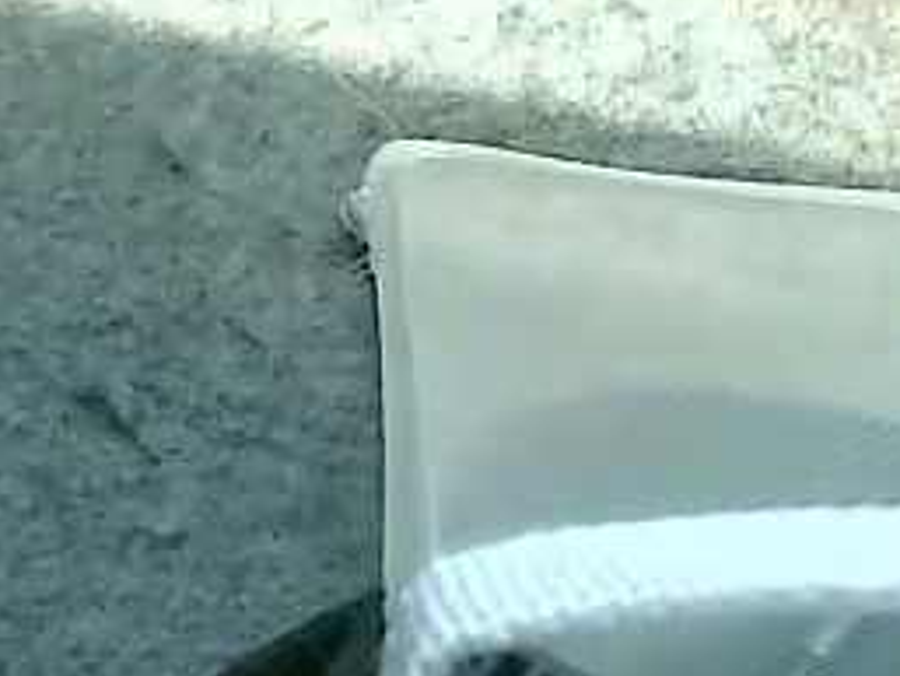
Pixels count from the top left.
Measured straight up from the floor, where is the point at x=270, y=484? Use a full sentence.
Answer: Measured up from the floor, the point at x=270, y=484 is at 0.0 centimetres.
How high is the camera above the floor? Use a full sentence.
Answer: The lens's height over the floor is 29.7 centimetres.
